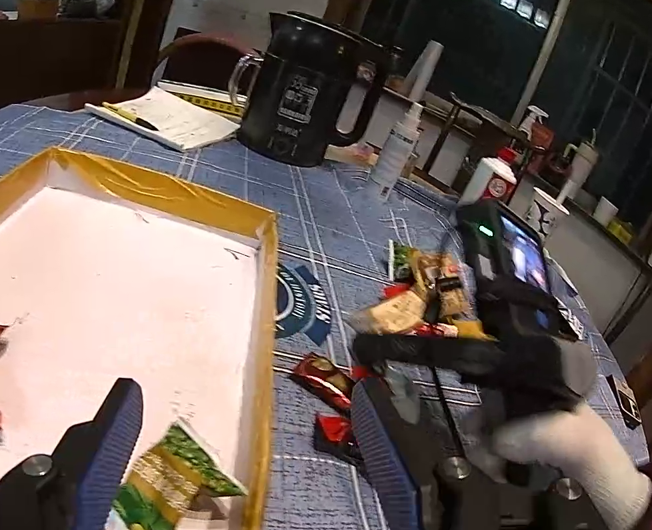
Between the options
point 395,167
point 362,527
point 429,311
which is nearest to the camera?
point 362,527

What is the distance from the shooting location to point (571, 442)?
0.167 metres

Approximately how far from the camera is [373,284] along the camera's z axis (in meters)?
0.428

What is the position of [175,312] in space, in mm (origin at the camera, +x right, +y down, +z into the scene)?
(-104, 33, 269)

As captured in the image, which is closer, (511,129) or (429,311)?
(429,311)

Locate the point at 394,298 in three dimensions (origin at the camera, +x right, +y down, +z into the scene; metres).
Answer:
(0.064, 0.030, 0.379)

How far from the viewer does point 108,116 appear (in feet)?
1.645

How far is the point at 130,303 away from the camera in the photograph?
25.6 centimetres

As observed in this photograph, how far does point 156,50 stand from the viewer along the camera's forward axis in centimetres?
161.5

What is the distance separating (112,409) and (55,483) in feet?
0.099

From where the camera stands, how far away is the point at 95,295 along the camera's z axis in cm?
24.7

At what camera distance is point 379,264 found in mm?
472

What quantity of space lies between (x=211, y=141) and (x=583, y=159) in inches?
61.56

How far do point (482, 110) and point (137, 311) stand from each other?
1.604 m

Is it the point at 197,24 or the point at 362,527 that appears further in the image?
the point at 197,24

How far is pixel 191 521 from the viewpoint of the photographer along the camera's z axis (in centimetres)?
15.8

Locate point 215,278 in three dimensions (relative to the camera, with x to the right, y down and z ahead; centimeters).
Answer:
(-8.8, 1.0, 31.7)

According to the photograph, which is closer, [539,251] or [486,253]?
[486,253]

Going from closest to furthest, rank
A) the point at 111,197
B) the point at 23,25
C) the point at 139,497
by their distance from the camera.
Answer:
the point at 139,497
the point at 111,197
the point at 23,25

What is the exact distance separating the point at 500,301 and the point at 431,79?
1655 mm

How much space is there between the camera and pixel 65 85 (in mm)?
1240

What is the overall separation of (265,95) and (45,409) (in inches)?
21.29

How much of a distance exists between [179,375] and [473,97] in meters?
1.707
